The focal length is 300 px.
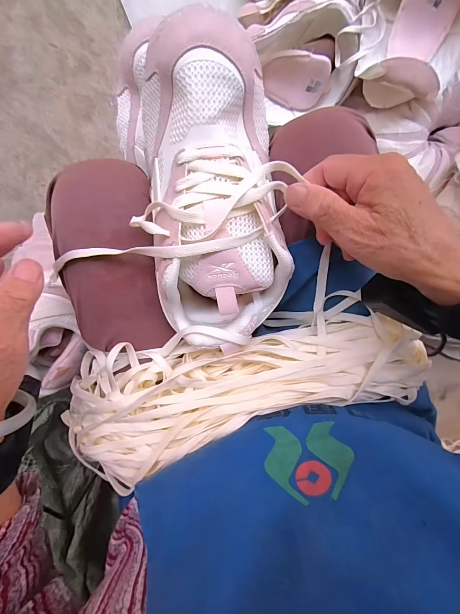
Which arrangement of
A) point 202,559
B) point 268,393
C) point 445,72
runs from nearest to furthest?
point 202,559, point 268,393, point 445,72

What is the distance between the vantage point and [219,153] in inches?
8.62

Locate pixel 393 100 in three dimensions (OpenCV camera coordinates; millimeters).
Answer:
(291, -366, 531)

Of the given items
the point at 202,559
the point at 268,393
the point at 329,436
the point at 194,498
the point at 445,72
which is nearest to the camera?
the point at 202,559

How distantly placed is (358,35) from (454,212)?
332 millimetres

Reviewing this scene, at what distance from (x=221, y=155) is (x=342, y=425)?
0.761ft

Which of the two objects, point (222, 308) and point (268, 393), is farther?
point (268, 393)

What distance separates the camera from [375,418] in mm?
268

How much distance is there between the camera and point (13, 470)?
0.222m

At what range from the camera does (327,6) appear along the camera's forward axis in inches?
18.10

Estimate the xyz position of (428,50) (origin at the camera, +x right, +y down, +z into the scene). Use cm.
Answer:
(32.9, -42.6, 49.6)

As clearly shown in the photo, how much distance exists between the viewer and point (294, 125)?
264 mm

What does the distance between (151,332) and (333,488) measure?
19.0 centimetres

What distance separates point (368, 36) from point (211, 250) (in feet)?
1.772

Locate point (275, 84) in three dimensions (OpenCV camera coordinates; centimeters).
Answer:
(8.2, -40.2, 54.3)

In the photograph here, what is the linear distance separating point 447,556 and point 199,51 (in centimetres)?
33.0

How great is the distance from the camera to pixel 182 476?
0.718 feet

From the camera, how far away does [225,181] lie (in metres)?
0.220

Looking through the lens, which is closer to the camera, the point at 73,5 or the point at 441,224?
the point at 441,224

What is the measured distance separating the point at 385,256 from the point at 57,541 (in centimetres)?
61.1

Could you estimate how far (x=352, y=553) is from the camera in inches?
6.33

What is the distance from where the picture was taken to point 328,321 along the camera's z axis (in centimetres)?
29.5

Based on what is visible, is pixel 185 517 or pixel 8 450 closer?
pixel 185 517
